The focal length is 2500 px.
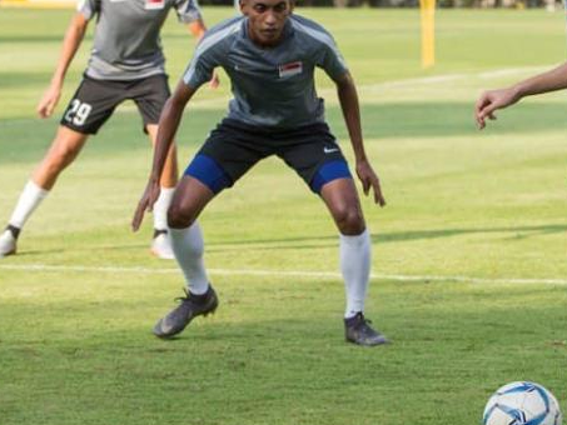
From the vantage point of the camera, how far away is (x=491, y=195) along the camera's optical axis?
18.2 metres

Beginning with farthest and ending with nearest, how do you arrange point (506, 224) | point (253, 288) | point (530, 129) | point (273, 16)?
point (530, 129) → point (506, 224) → point (253, 288) → point (273, 16)

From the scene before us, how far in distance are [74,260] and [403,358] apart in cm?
408

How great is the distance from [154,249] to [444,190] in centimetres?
399

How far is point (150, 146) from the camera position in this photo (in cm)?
2224

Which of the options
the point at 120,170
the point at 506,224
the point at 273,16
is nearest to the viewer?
the point at 273,16

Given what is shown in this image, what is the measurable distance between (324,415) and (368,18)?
135 feet

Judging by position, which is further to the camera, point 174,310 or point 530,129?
point 530,129

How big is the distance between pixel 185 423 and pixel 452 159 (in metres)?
11.4

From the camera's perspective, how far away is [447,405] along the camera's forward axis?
33.1ft

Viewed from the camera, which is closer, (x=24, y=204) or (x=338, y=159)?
(x=338, y=159)

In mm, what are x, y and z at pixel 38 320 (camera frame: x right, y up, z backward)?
(-1222, -538, -12542)

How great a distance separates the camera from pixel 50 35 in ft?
137

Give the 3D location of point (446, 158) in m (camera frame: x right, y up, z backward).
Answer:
(1.37, 0.46, -21.06)

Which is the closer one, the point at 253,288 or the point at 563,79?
the point at 563,79

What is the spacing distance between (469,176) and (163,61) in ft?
14.9

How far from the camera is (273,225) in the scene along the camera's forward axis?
16682 millimetres

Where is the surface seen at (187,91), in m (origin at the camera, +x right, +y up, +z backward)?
(-0.45, 0.56, -11.66)

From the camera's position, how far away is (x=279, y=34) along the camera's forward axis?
11.6m

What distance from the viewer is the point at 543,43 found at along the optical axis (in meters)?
39.1

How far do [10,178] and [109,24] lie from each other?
414 centimetres

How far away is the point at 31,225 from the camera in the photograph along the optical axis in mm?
16606

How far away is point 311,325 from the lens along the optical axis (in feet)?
40.4
